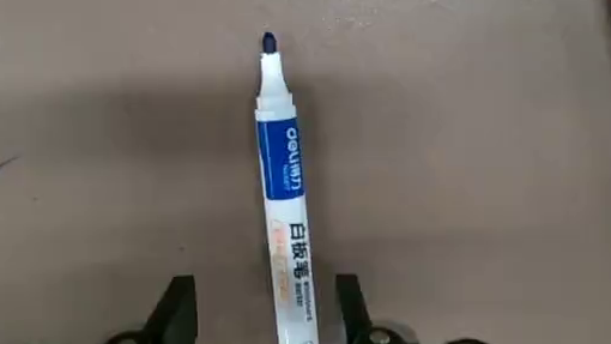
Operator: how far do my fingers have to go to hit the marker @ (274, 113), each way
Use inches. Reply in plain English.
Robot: Shift 0.1 inches to the right, 2.4 inches up and 0.4 inches forward.
